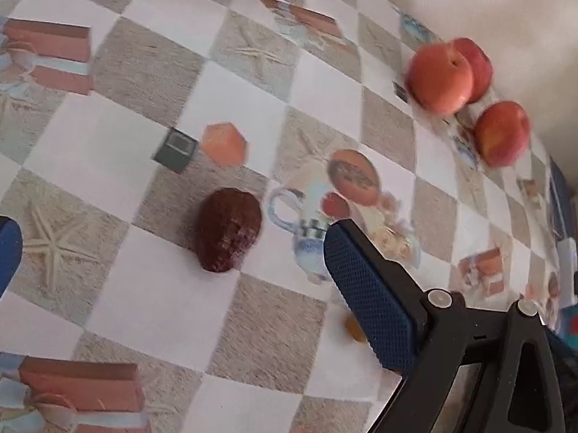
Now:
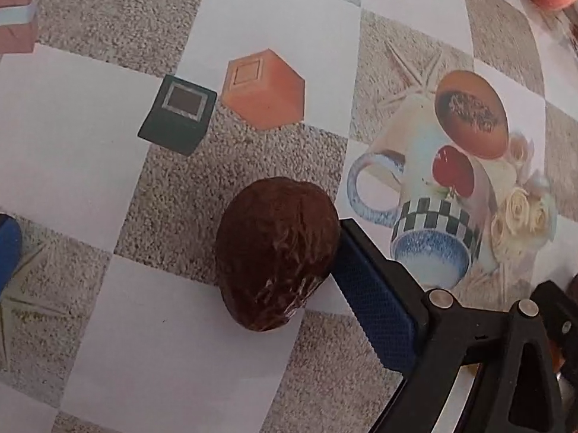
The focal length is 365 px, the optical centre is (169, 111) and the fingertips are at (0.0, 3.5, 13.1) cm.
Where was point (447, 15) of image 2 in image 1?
[345, 113]
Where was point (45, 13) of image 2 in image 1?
[98, 72]
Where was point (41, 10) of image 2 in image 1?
[95, 69]
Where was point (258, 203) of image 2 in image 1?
[221, 197]
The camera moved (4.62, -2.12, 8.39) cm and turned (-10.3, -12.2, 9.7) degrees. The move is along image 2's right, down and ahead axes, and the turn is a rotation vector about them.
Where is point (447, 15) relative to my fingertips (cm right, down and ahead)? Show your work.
Same point in image 1: (345, 113)
Lens distortion: too large to triangulate
Depth by eye ≈ 14.0 cm
Right of the camera ≈ 14.0 cm
Down from the camera ≈ -4.9 cm
Offset = (right, down, depth) − fingertips = (14.0, -4.9, 14.0) − (0.0, 3.5, 13.1) = (14.0, -8.4, 0.9) cm
If I closed now, would that point be between the fingertips? no
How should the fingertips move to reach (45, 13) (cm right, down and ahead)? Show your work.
Same point in image 1: (98, 72)
Lens distortion: small
Without the rotation = (98, 72) rotated by (10.3, 12.2, -9.7) degrees = (164, 11)
Shift in x = 164 − 45 = 119 px
Pixels from centre = 164 − 169 = -5 px
Depth = (focal length × move right − pixels from centre × move ahead) ÷ shift = (365 × 4.62 − (-5) × 8.39) ÷ 119 = (1686.3 − (-41.95)) ÷ 119 = 1728.25 ÷ 119 = 14.5 cm
Right of the camera ≈ -5.3 cm
Down from the camera ≈ -4.2 cm
Offset = (right, down, depth) − fingertips = (-5.3, -4.2, 14.5) − (0.0, 3.5, 13.1) = (-5.3, -7.7, 1.4) cm
If I closed now, would that point be between the fingertips? no
